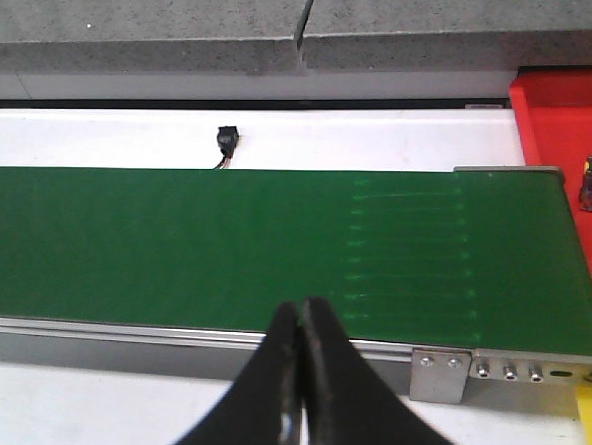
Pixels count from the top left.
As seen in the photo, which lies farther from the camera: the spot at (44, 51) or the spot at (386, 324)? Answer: The spot at (44, 51).
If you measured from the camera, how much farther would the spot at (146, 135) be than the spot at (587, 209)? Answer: About 15.1 cm.
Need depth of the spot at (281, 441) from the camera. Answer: About 6.5 cm.
